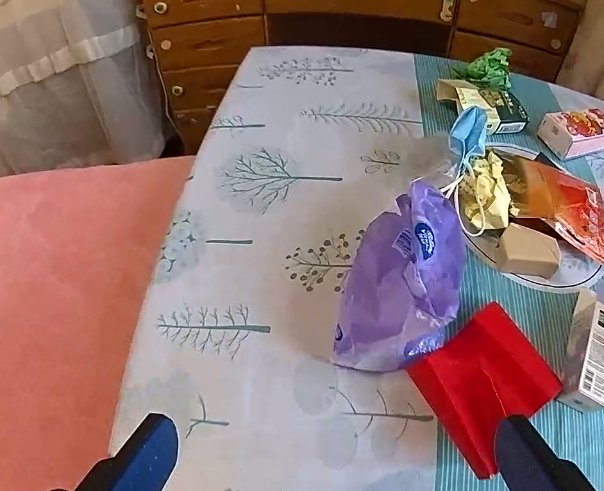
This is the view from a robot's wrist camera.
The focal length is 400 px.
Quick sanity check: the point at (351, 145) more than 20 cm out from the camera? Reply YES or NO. YES
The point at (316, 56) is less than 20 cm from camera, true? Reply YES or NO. NO
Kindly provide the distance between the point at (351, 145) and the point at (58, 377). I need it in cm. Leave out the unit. 45.3
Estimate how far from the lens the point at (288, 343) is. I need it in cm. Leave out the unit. 29.4
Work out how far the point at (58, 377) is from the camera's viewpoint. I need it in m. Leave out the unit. 0.415
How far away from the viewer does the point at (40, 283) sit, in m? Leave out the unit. 0.499
